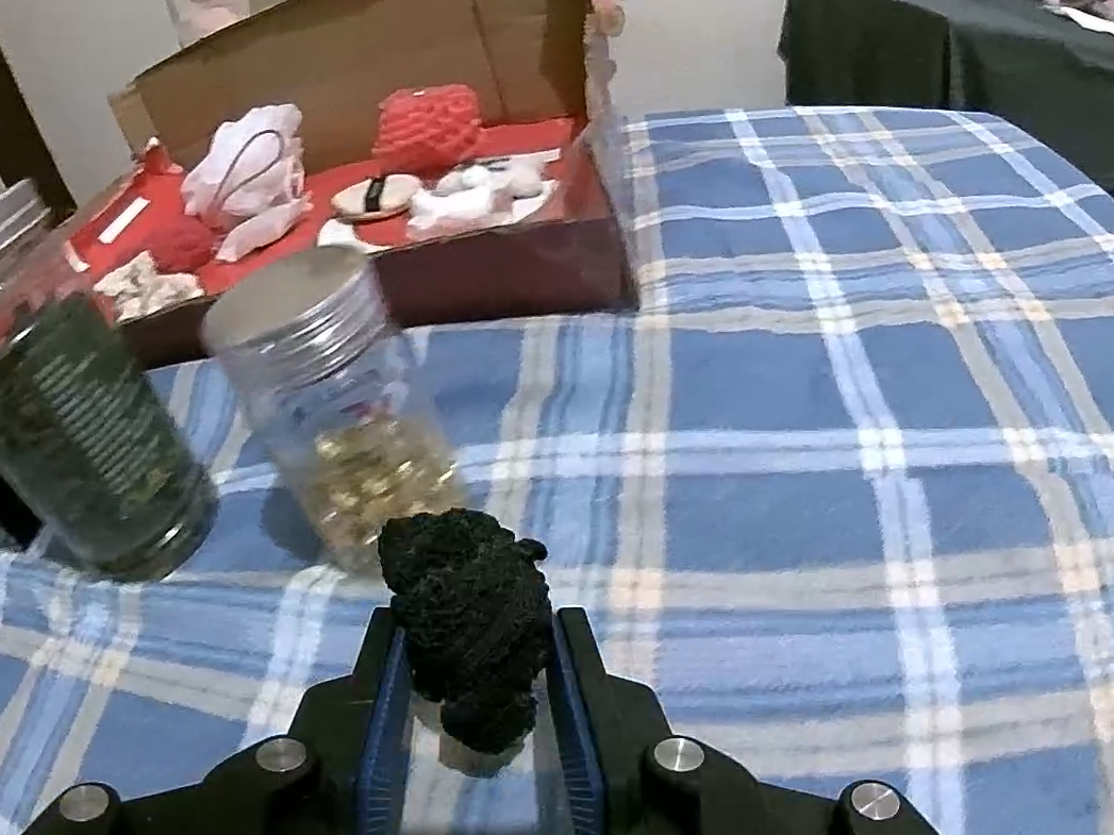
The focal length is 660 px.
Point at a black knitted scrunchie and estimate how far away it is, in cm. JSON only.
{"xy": [469, 587], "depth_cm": 10.7}
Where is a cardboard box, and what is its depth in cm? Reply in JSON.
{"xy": [493, 15], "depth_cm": 36.2}
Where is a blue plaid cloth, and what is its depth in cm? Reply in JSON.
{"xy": [925, 486], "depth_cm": 13.9}
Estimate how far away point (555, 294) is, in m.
0.23
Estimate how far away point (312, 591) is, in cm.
17.0
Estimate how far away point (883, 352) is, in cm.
17.8
